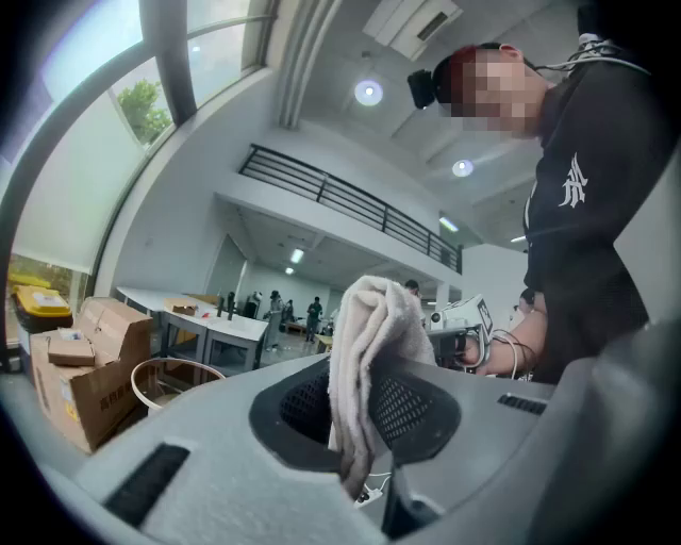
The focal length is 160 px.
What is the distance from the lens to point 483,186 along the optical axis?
3457mm

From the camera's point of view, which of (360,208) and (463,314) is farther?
(360,208)

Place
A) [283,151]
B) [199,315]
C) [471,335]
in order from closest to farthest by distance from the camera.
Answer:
[471,335], [199,315], [283,151]

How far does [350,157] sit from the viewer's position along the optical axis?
335.1 cm

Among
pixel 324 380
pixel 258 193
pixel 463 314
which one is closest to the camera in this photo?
pixel 324 380

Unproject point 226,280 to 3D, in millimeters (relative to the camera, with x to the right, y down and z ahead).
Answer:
(-3293, 217, 3870)

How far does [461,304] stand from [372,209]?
3.536 meters

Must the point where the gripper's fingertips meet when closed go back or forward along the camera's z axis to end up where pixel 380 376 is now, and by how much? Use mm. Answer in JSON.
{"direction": "back", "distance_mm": 29}

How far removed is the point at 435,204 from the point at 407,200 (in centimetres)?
118.7

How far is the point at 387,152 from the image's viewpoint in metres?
3.535

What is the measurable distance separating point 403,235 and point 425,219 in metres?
1.113

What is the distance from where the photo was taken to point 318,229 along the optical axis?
8.955 feet

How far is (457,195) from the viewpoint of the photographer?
13.474ft

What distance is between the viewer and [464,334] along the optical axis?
190 millimetres

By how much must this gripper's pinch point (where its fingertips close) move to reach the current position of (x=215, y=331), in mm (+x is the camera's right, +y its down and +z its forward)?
(-991, 394, 879)

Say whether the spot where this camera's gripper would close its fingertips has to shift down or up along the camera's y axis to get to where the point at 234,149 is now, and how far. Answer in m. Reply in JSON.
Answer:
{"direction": "up", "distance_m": 2.106}

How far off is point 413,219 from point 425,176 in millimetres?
1501

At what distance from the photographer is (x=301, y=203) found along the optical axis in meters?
2.594

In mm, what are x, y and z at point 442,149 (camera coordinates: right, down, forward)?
(2495, -3178, 3177)

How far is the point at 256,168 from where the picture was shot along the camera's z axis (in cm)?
251.8

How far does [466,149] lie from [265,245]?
6252 mm

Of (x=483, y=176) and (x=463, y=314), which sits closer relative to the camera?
(x=463, y=314)

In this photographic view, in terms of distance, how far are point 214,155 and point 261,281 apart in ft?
13.250

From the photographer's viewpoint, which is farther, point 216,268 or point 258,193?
point 216,268

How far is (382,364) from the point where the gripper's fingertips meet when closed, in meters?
0.031

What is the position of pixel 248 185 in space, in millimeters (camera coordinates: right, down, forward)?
(-1609, -1450, 2258)

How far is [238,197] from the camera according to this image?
2.194m
